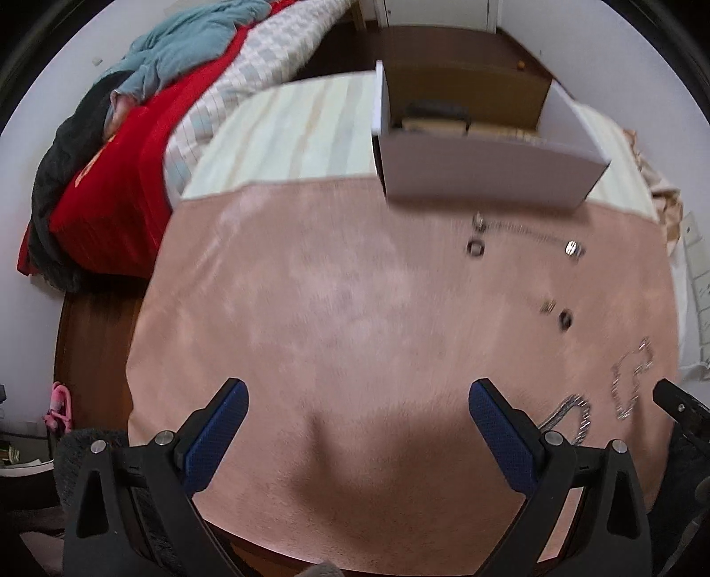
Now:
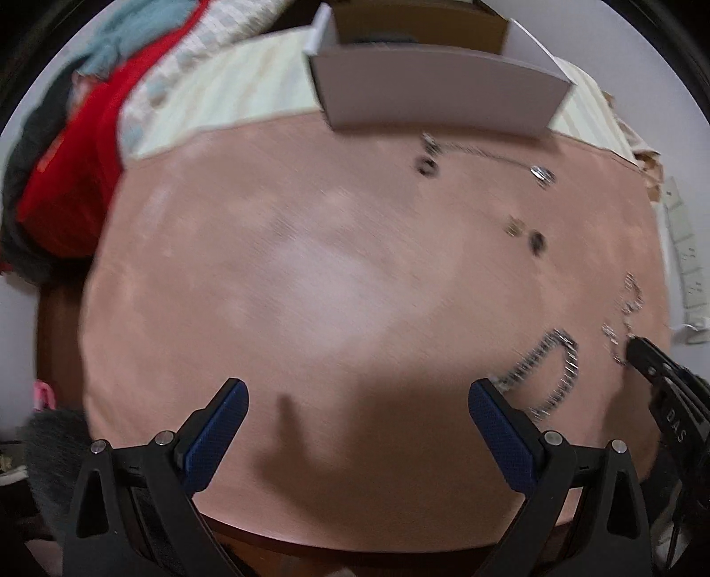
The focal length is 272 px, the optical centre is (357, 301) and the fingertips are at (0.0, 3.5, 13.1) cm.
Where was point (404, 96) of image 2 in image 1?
[459, 178]
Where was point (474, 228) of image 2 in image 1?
[513, 307]
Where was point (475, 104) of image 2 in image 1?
[522, 186]
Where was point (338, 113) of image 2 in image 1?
[395, 186]
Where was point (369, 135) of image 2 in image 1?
[424, 211]
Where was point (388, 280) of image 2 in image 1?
[436, 354]
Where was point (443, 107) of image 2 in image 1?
[493, 188]
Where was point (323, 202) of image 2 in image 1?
[380, 276]
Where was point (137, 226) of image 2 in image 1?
[189, 271]
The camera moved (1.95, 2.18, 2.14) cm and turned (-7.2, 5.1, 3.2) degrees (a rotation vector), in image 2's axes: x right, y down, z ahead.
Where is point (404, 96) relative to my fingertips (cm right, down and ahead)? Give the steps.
Same point in image 1: (459, 178)
Lens distortion: too large to triangulate
Estimated depth ~ 14.1 cm
Right of the camera ~ 3.1 cm
Down from the camera ~ -13.5 cm
Offset = (right, down, depth) - fingertips = (3.1, -13.5, 14.1) - (0.0, 3.5, 13.1) = (3.1, -17.0, 1.0) cm
Would the fingertips close on that exact spot? no
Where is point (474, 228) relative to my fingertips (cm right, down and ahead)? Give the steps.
Same point in image 1: (513, 307)
Lens distortion: too large to triangulate
Estimated depth ~ 15.0 cm
Right of the camera ~ 7.1 cm
Down from the camera ~ -4.4 cm
Offset = (right, down, depth) - fingertips = (7.1, -4.4, 15.0) - (0.0, 3.5, 13.1) = (7.1, -7.9, 1.9) cm
Would the fingertips close on that exact spot? no
